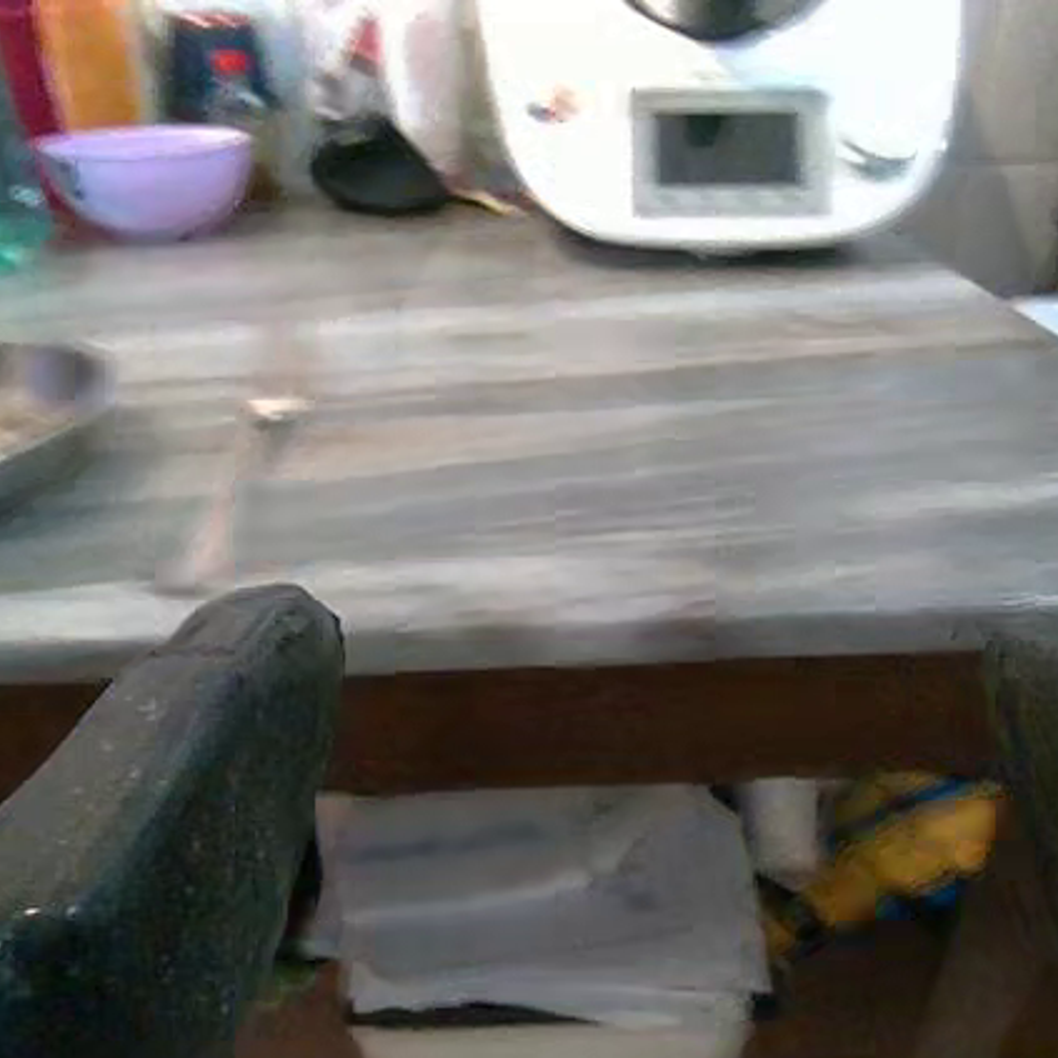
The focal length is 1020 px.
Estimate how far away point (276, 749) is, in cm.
8.2
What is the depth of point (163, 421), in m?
0.413
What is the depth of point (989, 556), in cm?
31.0
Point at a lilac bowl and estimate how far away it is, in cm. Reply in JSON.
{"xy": [141, 161], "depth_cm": 67.3}
